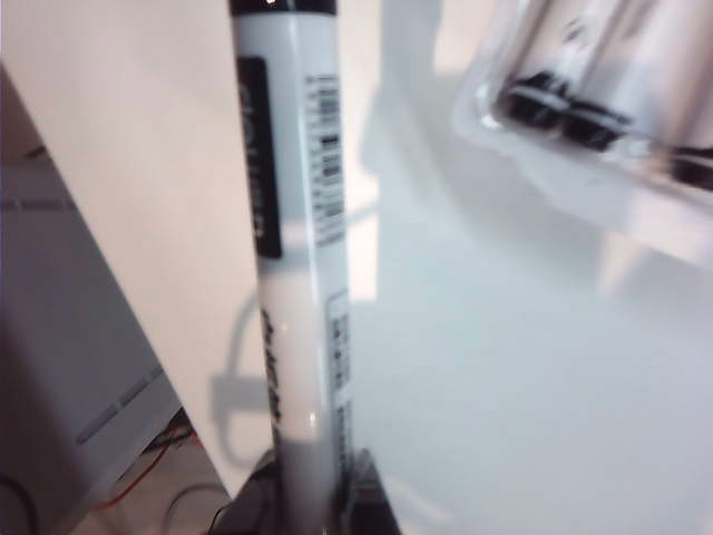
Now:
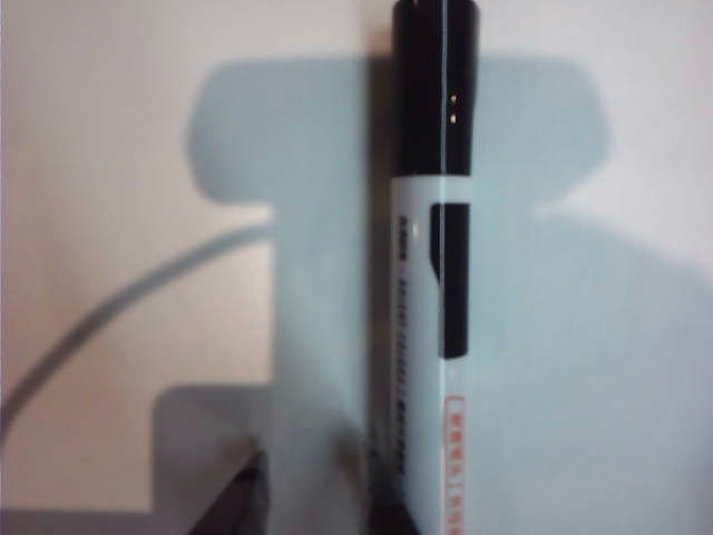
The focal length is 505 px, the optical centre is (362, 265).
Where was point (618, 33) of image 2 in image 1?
out of view
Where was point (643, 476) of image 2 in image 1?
out of view
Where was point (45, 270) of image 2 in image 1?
out of view
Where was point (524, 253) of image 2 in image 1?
out of view
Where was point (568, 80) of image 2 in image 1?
out of view
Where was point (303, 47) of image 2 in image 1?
out of view
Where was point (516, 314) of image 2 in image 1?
out of view
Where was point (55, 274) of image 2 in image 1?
out of view
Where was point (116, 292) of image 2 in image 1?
out of view
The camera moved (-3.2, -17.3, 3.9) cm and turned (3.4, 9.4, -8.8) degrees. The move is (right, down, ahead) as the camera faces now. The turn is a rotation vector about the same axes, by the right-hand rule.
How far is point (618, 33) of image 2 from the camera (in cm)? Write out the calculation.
In image 1: out of view, so can't triangulate
Depth by eye: about 9.6 cm
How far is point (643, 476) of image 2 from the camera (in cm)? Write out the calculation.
In image 1: out of view, so can't triangulate
Depth by eye: about 10.5 cm
